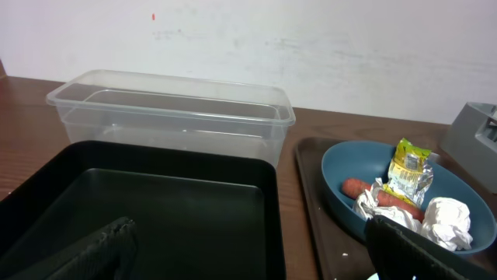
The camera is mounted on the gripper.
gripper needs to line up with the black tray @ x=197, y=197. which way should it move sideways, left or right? left
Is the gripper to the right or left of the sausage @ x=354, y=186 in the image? left
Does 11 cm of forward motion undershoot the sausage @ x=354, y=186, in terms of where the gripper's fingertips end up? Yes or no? yes
